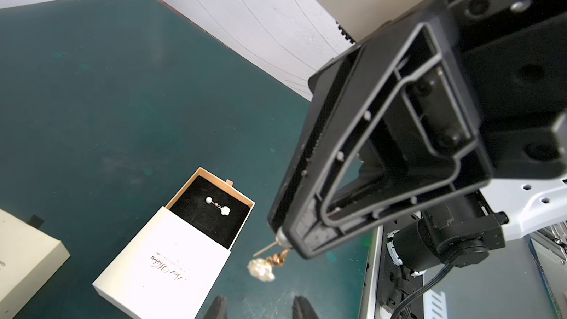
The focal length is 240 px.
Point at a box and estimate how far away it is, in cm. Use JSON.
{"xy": [157, 281], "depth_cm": 21.9}
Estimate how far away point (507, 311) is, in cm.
39.7
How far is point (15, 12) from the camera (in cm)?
39.6
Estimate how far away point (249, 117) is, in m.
0.450
